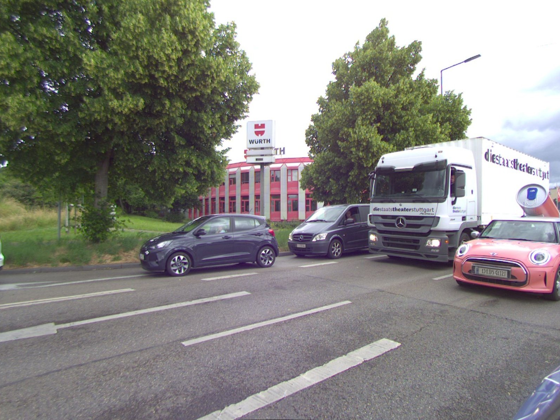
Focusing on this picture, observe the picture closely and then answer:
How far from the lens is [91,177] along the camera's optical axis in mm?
12285

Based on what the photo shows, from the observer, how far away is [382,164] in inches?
423

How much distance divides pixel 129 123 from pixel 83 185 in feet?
14.8

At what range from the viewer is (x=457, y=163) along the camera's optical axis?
9.44 metres

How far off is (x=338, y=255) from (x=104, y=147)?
26.7 ft

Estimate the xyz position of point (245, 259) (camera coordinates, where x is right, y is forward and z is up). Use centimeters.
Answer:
(-93, 931, -129)

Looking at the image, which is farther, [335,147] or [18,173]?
[335,147]

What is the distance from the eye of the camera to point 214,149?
41.1 ft

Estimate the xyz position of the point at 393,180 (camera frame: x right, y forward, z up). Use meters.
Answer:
(3.75, 11.53, 0.95)

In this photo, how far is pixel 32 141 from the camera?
10504 millimetres

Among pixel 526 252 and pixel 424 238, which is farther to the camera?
pixel 424 238

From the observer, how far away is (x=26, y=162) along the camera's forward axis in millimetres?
11196

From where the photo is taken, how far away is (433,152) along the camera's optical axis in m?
9.58

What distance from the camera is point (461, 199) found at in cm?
942

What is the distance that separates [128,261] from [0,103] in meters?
5.13

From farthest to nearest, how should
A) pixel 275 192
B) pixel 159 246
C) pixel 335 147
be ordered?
pixel 275 192 > pixel 335 147 > pixel 159 246

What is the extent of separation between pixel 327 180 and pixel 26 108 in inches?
546

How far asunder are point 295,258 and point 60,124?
26.7 ft

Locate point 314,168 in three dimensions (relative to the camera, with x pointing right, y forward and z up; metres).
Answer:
(1.90, 19.36, 2.20)

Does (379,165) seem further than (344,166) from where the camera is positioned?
No

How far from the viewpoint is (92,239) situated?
11804mm

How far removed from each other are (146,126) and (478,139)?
992 cm

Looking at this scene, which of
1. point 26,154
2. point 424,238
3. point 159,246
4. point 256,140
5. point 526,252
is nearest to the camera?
point 526,252
